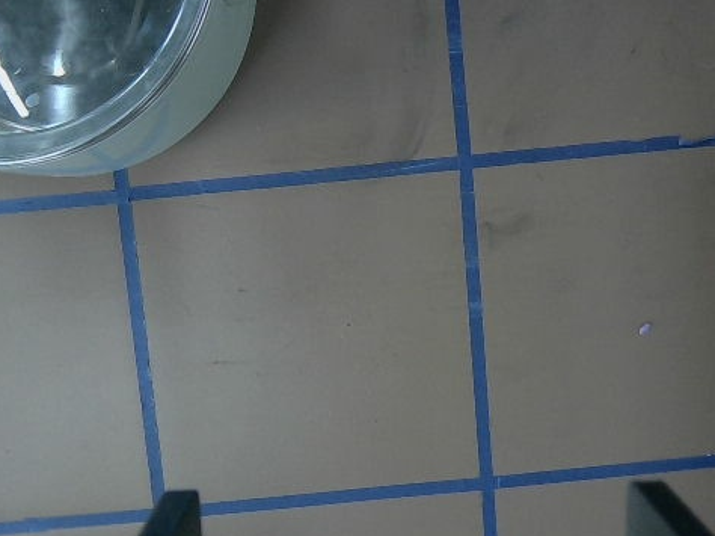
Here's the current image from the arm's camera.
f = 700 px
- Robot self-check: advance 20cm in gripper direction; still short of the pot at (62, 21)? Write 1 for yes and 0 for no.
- 1
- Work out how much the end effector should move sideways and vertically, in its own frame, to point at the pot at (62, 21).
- left by 19.3cm; up by 16.7cm
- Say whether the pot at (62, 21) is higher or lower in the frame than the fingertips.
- higher
